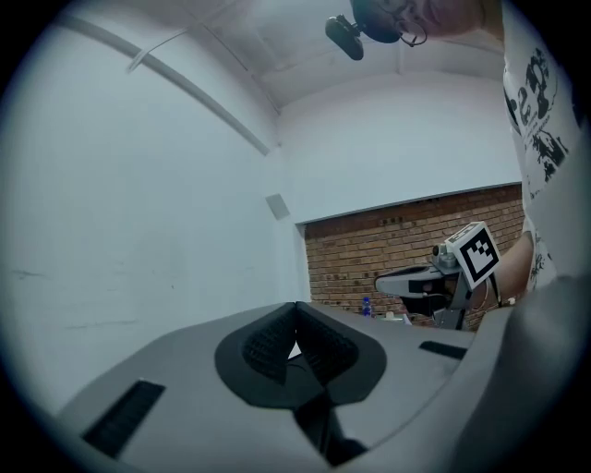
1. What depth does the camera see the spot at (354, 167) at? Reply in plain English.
The distance between the lens and the spot at (354, 167) is 1215 millimeters.
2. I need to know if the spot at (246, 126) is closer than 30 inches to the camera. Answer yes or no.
no
